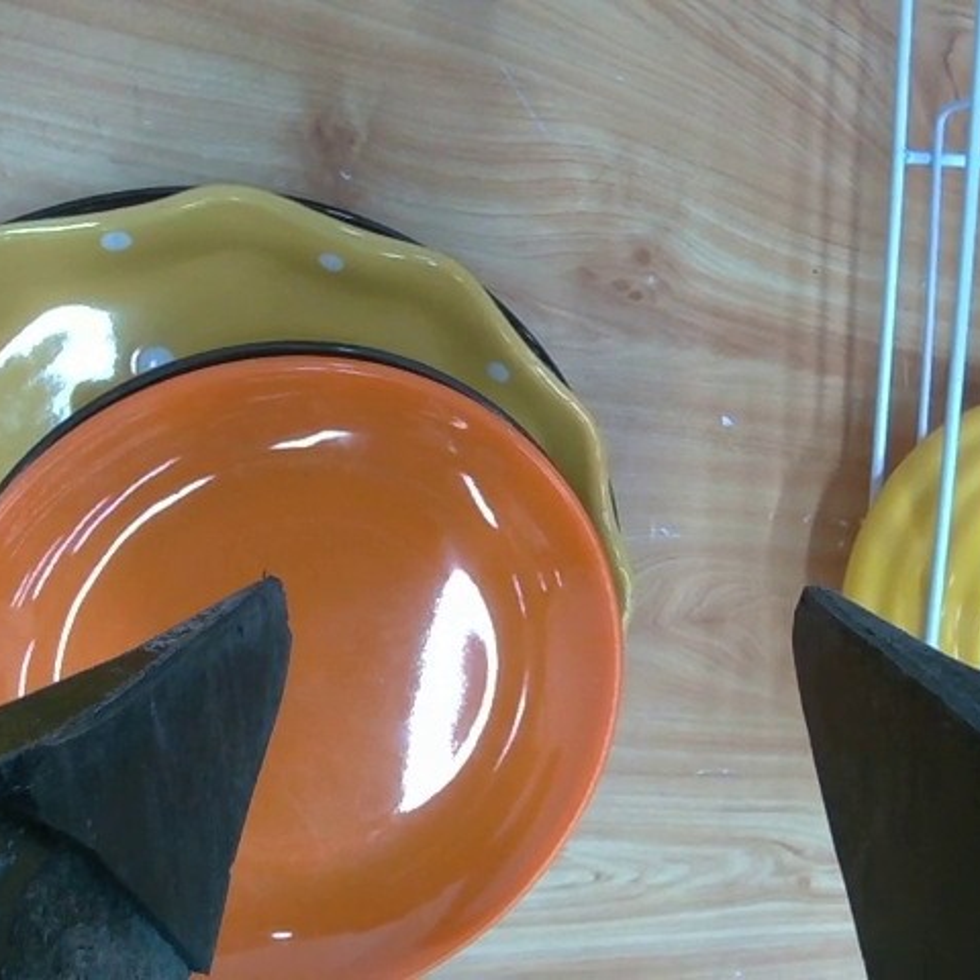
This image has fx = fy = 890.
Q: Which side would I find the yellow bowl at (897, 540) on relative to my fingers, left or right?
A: right
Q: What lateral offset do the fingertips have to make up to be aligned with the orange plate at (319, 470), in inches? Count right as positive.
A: -1.9
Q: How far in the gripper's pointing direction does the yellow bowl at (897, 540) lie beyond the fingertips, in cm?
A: 7.5
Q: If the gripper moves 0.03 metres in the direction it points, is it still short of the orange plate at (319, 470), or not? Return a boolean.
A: True
